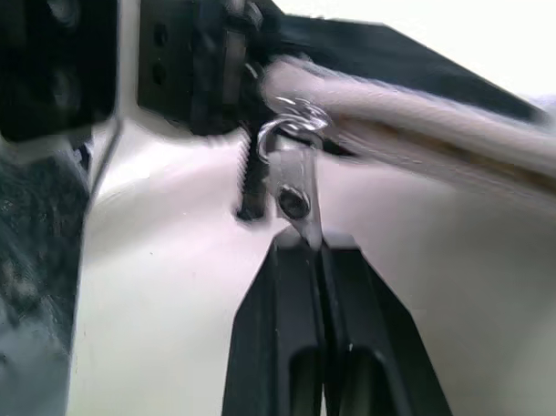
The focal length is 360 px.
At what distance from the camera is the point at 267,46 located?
0.300ft

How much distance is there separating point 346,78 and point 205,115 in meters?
0.04

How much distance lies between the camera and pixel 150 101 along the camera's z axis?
98 mm

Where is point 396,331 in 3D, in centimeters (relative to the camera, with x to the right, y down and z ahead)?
(2.1, 2.2, 6.2)

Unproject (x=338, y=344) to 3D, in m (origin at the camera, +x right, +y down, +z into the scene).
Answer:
(0.010, 0.023, 0.061)

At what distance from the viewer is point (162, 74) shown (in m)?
0.09

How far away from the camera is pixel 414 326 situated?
64mm

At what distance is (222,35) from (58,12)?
0.04 m

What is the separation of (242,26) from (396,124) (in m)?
0.05

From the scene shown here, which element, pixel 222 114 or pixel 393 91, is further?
pixel 222 114

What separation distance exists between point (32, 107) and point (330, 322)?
83 millimetres

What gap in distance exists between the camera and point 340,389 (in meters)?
0.06

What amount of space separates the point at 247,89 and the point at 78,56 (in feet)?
0.14

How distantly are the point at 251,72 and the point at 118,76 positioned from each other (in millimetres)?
34

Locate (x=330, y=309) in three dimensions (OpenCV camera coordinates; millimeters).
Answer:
(10, 19, 66)

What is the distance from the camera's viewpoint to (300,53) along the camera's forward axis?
84 millimetres

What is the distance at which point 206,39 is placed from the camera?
3.63 inches

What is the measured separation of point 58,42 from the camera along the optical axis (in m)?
0.08

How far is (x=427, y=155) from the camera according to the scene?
2.81 inches
